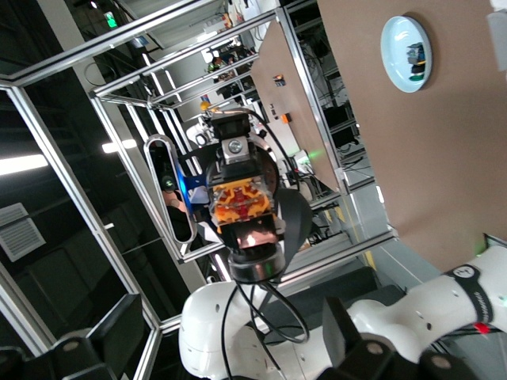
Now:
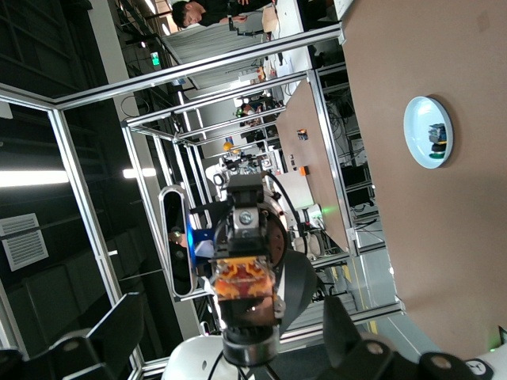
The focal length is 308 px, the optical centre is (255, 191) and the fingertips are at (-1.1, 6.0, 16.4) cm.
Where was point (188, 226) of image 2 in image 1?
[178, 175]
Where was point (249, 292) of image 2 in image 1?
[249, 213]
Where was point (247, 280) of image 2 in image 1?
[245, 203]
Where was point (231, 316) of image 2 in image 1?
[235, 239]
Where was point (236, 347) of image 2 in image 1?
[243, 266]
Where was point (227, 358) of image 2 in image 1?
[237, 278]
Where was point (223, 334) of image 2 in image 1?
[230, 259]
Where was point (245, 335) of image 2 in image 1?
[251, 254]
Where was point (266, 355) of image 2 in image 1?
[273, 270]
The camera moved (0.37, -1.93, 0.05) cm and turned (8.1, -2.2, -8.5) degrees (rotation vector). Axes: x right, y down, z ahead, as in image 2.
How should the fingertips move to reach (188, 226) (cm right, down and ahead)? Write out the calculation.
Match in image 1: (178, 175)
Lens distortion: small
Corrected for the turn = (178, 175) rotated by (-8.1, 2.2, 8.5) degrees = (190, 208)
Parallax in y = 208 - 226 = -18 px
Pixels from centre = 208 - 191 = 17 px
Depth = (focal length * move down - pixels from centre * move ahead) / parallax = (308 * (-1.93) - 17 * 0.05) / (-18) = (-594.44 - 0.85) / (-18) = -595.29 / (-18) = 33.1 cm
Right of the camera = (x - centre x) * depth / focal length = (188 - 255) * 33.1 / 308 = -7.2 cm
Down from the camera = (y - centre y) * depth / focal length = (226 - 191) * 33.1 / 308 = 3.8 cm
Offset = (right, down, depth) - fingertips = (-7.2, 3.8, 33.1) - (-1.1, 6.0, 16.4) = (-6.1, -2.2, 16.7) cm
Is that point where the fingertips would close? no
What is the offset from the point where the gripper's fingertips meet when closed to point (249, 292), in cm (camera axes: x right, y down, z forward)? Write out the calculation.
Match in image 1: (249, 213)
Lens distortion: small
Corrected for the turn = (249, 213) rotated by (-8.1, 2.2, 8.5) degrees = (254, 257)
Parallax in y = 257 - 292 = -35 px
Pixels from centre = 257 - 191 = 66 px
Depth = (focal length * move down - pixels from centre * move ahead) / parallax = (308 * (-1.93) - 66 * 0.05) / (-35) = (-594.44 - 3.3) / (-35) = -597.74 / (-35) = 17.1 cm
Right of the camera = (x - centre x) * depth / focal length = (249 - 255) * 17.1 / 308 = -0.3 cm
Down from the camera = (y - centre y) * depth / focal length = (292 - 191) * 17.1 / 308 = 5.6 cm
Offset = (right, down, depth) - fingertips = (-0.3, 5.6, 17.1) - (-1.1, 6.0, 16.4) = (0.8, -0.4, 0.7) cm
Is that point where the fingertips would close? maybe
